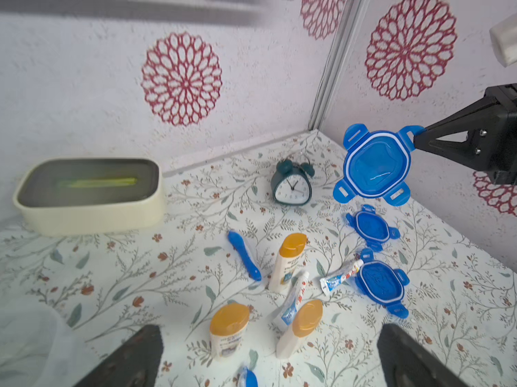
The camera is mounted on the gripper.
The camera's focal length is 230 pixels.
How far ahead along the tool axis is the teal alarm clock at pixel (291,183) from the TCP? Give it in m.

0.391 m or so.

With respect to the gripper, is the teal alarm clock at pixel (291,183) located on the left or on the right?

Right, I think.

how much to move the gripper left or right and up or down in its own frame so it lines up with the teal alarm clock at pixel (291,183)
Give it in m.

To line the gripper up with the teal alarm clock at pixel (291,183) in its own frame, it should move 0.030 m to the right and 0.094 m down.

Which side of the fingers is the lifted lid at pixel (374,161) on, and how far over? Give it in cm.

12.6 cm to the right to line up with the lifted lid at pixel (374,161).

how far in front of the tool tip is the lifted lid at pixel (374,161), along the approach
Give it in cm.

The lifted lid at pixel (374,161) is 22.6 cm ahead.

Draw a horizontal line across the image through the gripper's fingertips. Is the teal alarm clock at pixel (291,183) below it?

No.

